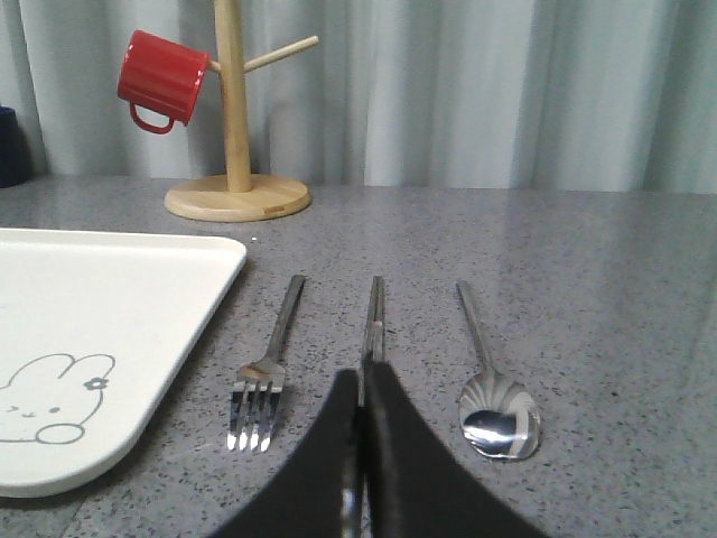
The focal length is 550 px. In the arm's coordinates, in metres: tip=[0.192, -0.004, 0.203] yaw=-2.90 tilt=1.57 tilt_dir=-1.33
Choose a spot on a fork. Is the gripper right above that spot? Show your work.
Fork: at (258, 389)
Where the gripper would land: below the picture
Offset right in the picture ≈ -0.049 m
Offset up in the picture ≈ 0.125 m
Picture right, in the arm's axes = (cos(yaw), sin(yaw)) = (cos(-2.90), sin(-2.90)) = (-0.971, -0.239)
Picture up, in the arm's axes = (-sin(yaw), cos(yaw)) = (0.239, -0.971)
Move = offset right · picture right + offset up · picture up = -0.049 · (-0.971, -0.239) + 0.125 · (0.239, -0.971) = (0.077, -0.110) m
New position = tip + move = (0.192, -0.004) + (0.077, -0.110) = (0.269, -0.114) m
Distance to move = √(0.077² + (-0.110)²) = 0.134 m
Lined up (within 0.02 m)? 0.134 ≥ 0.02, so no
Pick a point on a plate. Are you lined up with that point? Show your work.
Plate: at (105, 313)
Where the gripper would land: below the picture
Offset right in the picture ≈ -0.162 m
Offset up in the picture ≈ 0.217 m
Picture right, in the arm's axes = (cos(yaw), sin(yaw)) = (cos(-2.90), sin(-2.90)) = (-0.971, -0.239)
Picture up, in the arm's axes = (-sin(yaw), cos(yaw)) = (0.239, -0.971)
Move = offset right · picture right + offset up · picture up = -0.162 · (-0.971, -0.239) + 0.217 · (0.239, -0.971) = (0.209, -0.172) m
New position = tip + move = (0.192, -0.004) + (0.209, -0.172) = (0.401, -0.176) m
Distance to move = √(0.209² + (-0.172)²) = 0.271 m
Lined up (within 0.02 m)? 0.271 ≥ 0.02, so no
